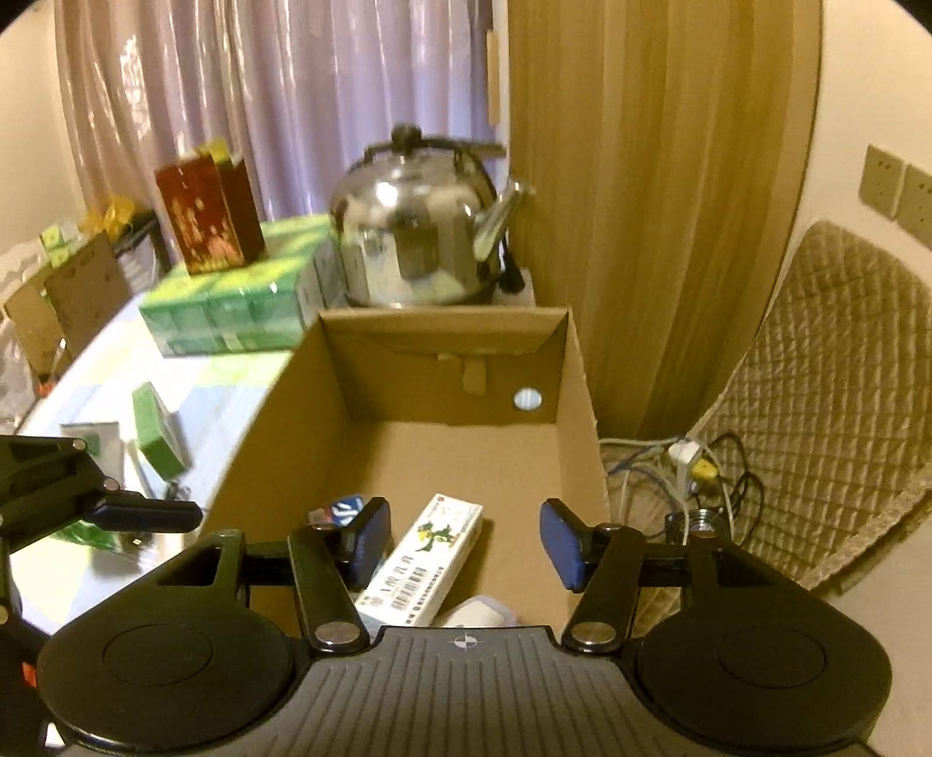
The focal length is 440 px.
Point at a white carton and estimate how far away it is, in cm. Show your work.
Position in the image: (424, 565)
Edge pixels: (397, 544), (453, 583)
Apparent size = √((453 - 397)² + (583 - 544)²) = 68 px
True size ≈ 4.5 cm
Depth = focal length · true size / apparent size = 440 · 4.5 / 68 = 29.1 cm
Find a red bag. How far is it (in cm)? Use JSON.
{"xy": [210, 215], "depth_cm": 44.5}
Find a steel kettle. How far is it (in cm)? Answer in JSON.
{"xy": [420, 232], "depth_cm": 48.4}
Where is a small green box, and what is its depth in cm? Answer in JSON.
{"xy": [156, 431], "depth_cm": 35.6}
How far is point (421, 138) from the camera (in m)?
0.46
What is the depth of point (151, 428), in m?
0.36
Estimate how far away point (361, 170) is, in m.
0.49
